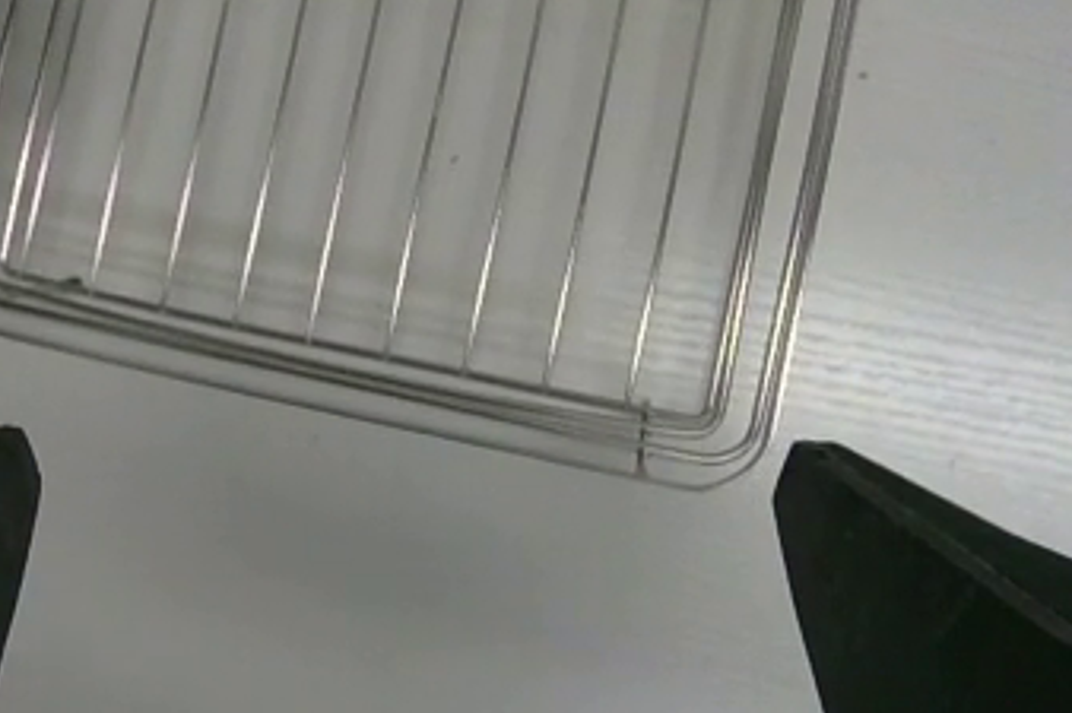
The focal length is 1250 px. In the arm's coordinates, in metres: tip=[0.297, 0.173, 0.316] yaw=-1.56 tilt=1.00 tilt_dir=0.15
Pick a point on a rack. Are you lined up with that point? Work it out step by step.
Rack: pixel (315, 112)
Going straight down, the gripper lands at: (584, 453)
Gap right in the picture ~ -0.103 m
Gap up in the picture ~ 0.133 m
Picture right, in the arm's axes = (cos(yaw), sin(yaw)) = (cos(-1.56), sin(-1.56)) = (0.011, -1.000)
Picture up, in the arm's axes = (-sin(yaw), cos(yaw)) = (1.000, 0.011)
Move = gap right * picture right + gap up * picture up = -0.103 * (0.011, -1.000) + 0.133 * (1.000, 0.011) = (0.132, 0.104) m
New position = tip + move = (0.297, 0.173) + (0.132, 0.104) = (0.429, 0.277) m
Distance to move = sqrt(0.132**2 + 0.104**2) = 0.168 m
Lined up (within 0.02 m)? 0.168 >= 0.02, so no
